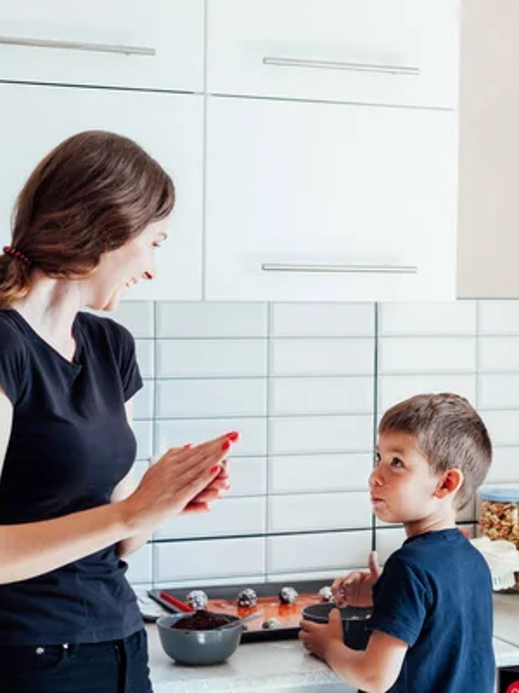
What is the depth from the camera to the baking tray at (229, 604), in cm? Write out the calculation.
Edges: (147, 593), (331, 582)
Physical span across the view ≈ 37.9 cm
Span in pixels = √((331 - 147)² + (593 - 582)²) = 184 px
Focal length ≈ 1320 px
Depth = focal length × physical span / span in pixels = 1320 × 37.9 / 184 = 271.9 cm
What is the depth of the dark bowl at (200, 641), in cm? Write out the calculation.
Edges: (157, 630), (243, 631)
Physical span across the view ≈ 15.0 cm
Span in pixels = √((243 - 157)² + (631 - 630)²) = 86 px
Depth = focal length × physical span / span in pixels = 1320 × 15.0 / 86 = 230.2 cm
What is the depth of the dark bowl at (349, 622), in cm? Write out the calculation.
Edges: (302, 619), (370, 626)
Physical span across the view ≈ 12.6 cm
Span in pixels = √((370 - 302)² + (626 - 619)²) = 68 px
Depth = focal length × physical span / span in pixels = 1320 × 12.6 / 68 = 244.6 cm
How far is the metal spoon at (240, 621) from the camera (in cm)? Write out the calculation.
Edges: (220, 628), (261, 613)
Physical span across the view ≈ 7.7 cm
Span in pixels = √((261 - 220)² + (628 - 613)²) = 44 px
Depth = focal length × physical span / span in pixels = 1320 × 7.7 / 44 = 231.0 cm
